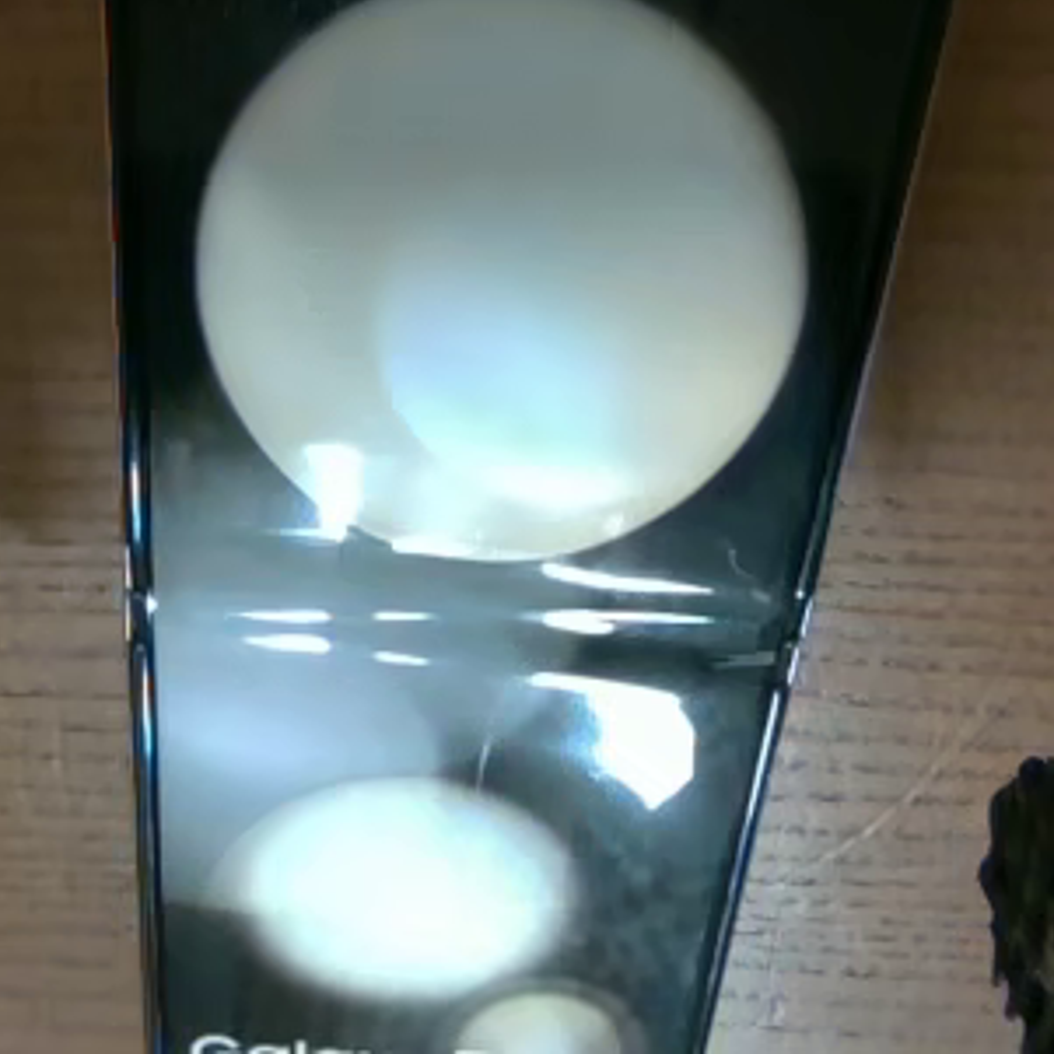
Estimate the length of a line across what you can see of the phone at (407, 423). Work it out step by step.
Physical span ≈ 7.0 cm
Edge pixels: (124, 423), (849, 423)
Span in pixels = 849 - 124 = 725 px
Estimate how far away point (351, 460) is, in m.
0.11
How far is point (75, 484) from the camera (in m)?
0.12
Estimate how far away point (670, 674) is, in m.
0.12
